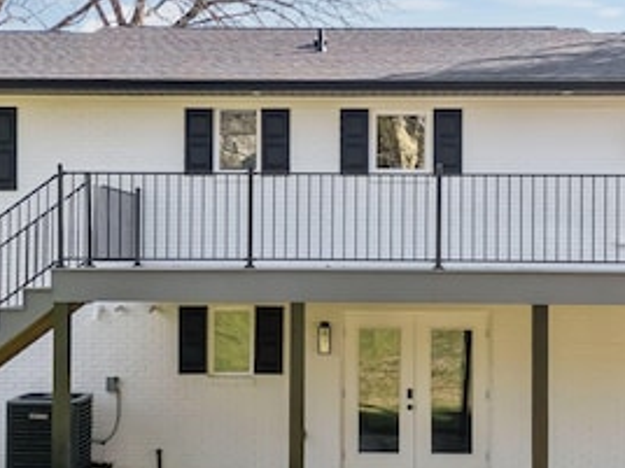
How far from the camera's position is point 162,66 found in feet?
41.7

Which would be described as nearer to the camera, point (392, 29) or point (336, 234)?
point (336, 234)

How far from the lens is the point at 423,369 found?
13.0 m

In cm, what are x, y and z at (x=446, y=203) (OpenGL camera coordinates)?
(166, 38, -1195)

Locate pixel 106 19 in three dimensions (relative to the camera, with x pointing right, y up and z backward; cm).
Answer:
(-563, 585, -2602)

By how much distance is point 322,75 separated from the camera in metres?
12.0

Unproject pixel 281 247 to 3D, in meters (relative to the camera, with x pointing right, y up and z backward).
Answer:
(-0.38, -0.16, -11.95)

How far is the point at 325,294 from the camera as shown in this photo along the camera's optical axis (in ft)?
33.2

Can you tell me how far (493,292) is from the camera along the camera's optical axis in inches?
395

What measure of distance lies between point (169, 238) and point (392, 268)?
3.23m

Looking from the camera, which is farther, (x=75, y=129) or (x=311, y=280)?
(x=75, y=129)

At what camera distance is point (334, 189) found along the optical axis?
11970 mm

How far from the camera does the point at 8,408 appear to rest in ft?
40.9

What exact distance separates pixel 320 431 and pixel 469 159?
13.5 ft

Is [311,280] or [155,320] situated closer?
[311,280]

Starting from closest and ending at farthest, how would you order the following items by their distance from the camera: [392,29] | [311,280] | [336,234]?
[311,280] < [336,234] < [392,29]

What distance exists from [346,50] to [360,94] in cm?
196

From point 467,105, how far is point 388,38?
286 cm

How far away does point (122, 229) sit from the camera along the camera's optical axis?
452 inches

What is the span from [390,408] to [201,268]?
408 cm

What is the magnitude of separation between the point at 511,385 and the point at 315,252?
3277mm

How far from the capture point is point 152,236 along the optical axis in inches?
481

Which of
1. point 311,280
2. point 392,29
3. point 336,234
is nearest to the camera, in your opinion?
point 311,280
